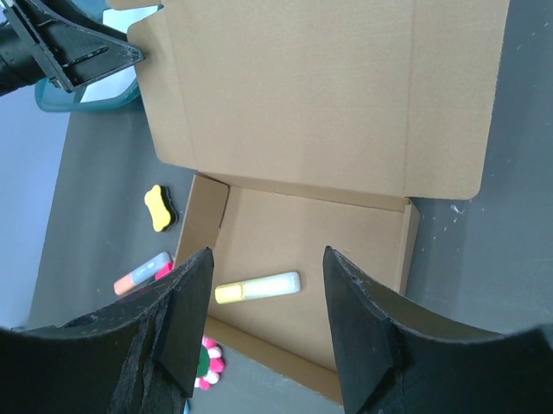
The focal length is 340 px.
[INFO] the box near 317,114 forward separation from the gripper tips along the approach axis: 17.7 cm
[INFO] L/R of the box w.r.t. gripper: right
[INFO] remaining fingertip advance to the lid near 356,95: 16.6 cm
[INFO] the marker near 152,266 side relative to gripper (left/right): left
